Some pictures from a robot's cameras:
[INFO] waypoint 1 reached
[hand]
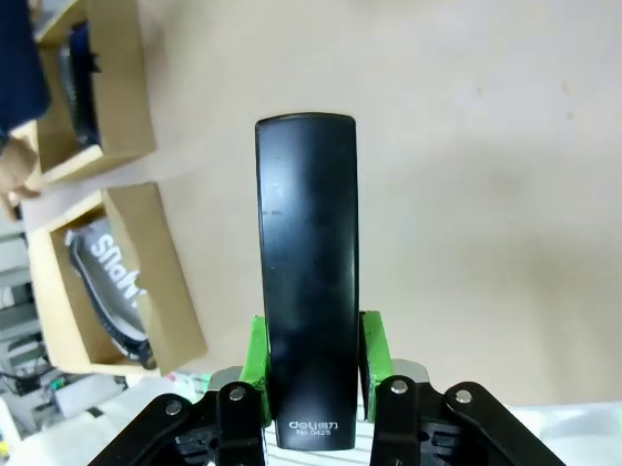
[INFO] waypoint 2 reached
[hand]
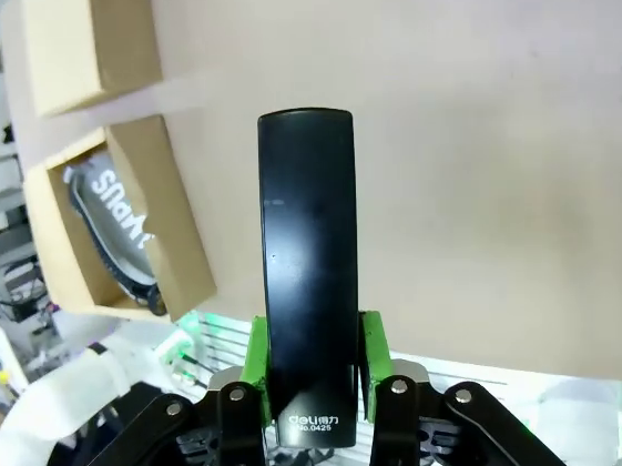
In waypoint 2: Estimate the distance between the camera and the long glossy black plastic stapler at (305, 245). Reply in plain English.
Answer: Seen from the camera, the long glossy black plastic stapler at (305, 245) lies at a depth of 0.115 m.
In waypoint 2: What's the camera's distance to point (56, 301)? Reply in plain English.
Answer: Point (56, 301) appears at a camera distance of 0.619 m.
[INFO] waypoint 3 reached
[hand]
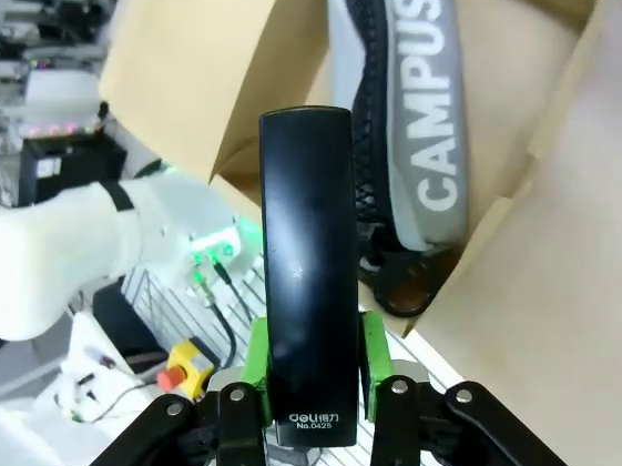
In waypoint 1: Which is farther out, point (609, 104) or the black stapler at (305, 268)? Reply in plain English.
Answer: Of point (609, 104) and the black stapler at (305, 268), the one sitting further away is point (609, 104).
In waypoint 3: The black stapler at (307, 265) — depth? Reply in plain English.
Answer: Looking through the camera, the black stapler at (307, 265) is about 0.116 m away.
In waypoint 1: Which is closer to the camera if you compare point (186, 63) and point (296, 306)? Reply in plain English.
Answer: For point (186, 63) versus point (296, 306), closer to the camera is point (296, 306).
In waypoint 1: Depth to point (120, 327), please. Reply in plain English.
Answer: The distance from the camera to point (120, 327) is 0.468 m.
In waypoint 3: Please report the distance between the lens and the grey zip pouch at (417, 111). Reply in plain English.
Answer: Along the camera's viewing axis, the grey zip pouch at (417, 111) is 0.249 m out.
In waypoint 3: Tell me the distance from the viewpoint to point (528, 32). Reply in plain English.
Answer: The distance from the camera to point (528, 32) is 0.231 m.
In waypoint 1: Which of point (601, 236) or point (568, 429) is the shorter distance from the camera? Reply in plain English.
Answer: Of point (601, 236) and point (568, 429), nearest the camera position is point (601, 236).
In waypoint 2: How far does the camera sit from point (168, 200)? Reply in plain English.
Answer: Looking through the camera, point (168, 200) is about 0.454 m away.
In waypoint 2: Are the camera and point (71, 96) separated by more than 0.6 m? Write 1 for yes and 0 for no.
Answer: 0
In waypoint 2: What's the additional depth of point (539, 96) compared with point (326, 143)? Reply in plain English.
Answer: Seen from the camera, point (539, 96) lies further off than point (326, 143) by about 0.156 m.
